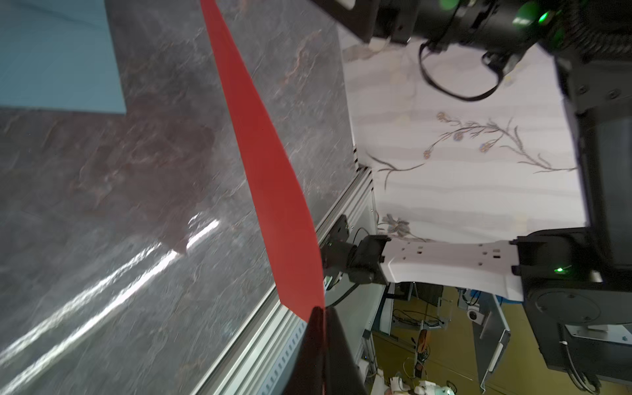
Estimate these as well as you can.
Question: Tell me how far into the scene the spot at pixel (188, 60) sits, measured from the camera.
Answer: about 0.230 m

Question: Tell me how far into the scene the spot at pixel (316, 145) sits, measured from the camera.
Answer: about 0.454 m

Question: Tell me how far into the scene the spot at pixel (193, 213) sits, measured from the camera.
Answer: about 0.253 m

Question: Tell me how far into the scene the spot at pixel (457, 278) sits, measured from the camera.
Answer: about 0.322 m

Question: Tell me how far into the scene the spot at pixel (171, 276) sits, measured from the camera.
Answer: about 0.240 m

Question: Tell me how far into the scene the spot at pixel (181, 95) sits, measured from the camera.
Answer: about 0.229 m

